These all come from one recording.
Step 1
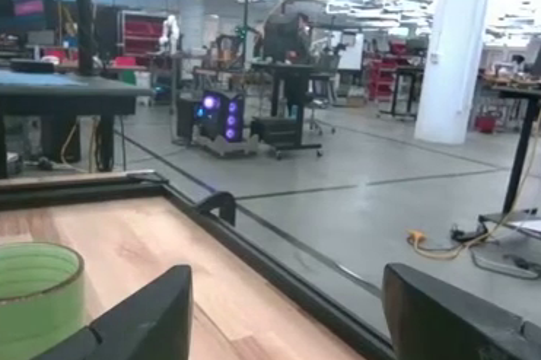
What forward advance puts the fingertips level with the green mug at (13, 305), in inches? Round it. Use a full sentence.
Along the gripper's pointing direction, the green mug at (13, 305) lies ahead of the fingertips by 6 in.
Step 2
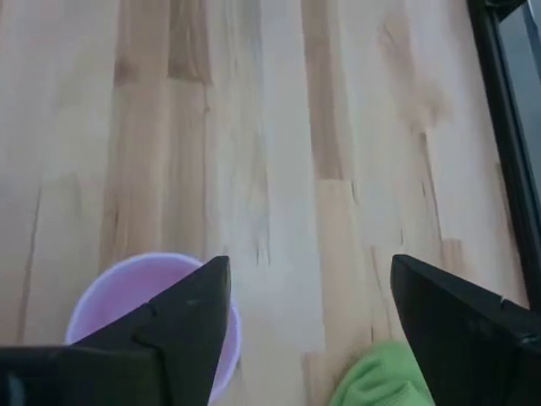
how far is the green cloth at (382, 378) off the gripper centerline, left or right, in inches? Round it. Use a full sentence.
Seen from the wrist camera, the green cloth at (382, 378) is offset from the fingertips by 3 in to the right.
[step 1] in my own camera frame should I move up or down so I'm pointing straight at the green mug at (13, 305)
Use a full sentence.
To aim directly at the green mug at (13, 305), the end effector must shift, in its own camera frame, down.
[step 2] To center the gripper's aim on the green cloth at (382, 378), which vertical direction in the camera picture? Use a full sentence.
Judging by the wrist camera, the tool tip reaches alignment with the green cloth at (382, 378) by moving down.
